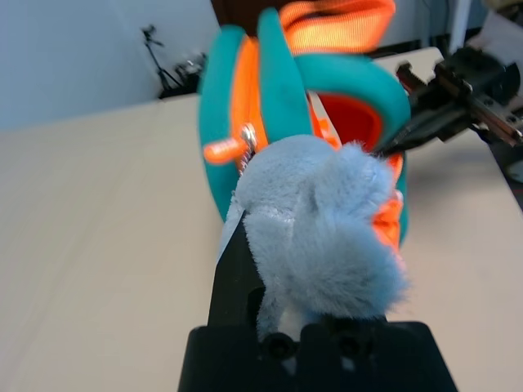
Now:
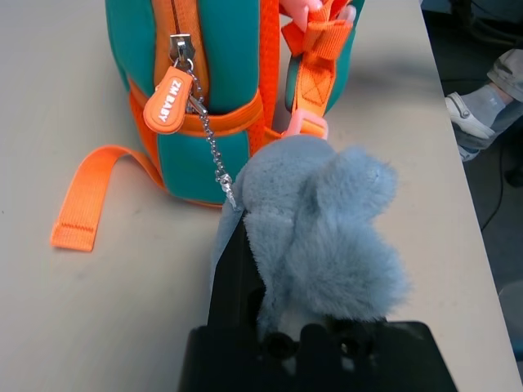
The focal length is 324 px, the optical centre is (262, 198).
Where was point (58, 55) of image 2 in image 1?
[184, 219]
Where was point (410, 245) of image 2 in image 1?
[498, 335]
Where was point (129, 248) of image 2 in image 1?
hidden
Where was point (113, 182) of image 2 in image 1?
hidden
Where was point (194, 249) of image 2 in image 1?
hidden
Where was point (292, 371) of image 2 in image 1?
on the gripper
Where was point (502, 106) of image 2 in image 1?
out of view
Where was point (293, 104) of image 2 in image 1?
hidden
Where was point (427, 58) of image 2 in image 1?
[472, 138]
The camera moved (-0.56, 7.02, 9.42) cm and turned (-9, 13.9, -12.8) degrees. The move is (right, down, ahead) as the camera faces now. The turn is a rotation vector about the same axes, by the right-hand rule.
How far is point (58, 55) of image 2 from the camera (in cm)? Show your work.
In image 1: (184, 219)
Lens distortion: small
Corrected for the turn = (184, 219) rotated by (9, -13.9, 12.8) degrees = (96, 139)
Parallax in y = 139 - 55 = 84 px
Pixels from centre = 139 - 198 = -59 px
Depth = (focal length * move down - pixels from centre * move ahead) / parallax = (324 * 7.02 - (-59) * 9.42) / 84 = (2274.48 - (-555.78)) / 84 = 2830.26 / 84 = 33.7 cm
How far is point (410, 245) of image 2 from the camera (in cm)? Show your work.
In image 1: (498, 335)
Lens distortion: small
Corrected for the turn = (498, 335) rotated by (9, -13.9, 12.8) degrees = (362, 299)
Parallax in y = 299 - 245 = 54 px
Pixels from centre = 299 - 198 = 101 px
Depth = (focal length * move down - pixels from centre * move ahead) / parallax = (324 * 7.02 - 101 * 9.42) / 54 = (2274.48 - 951.42) / 54 = 1323.06 / 54 = 24.5 cm
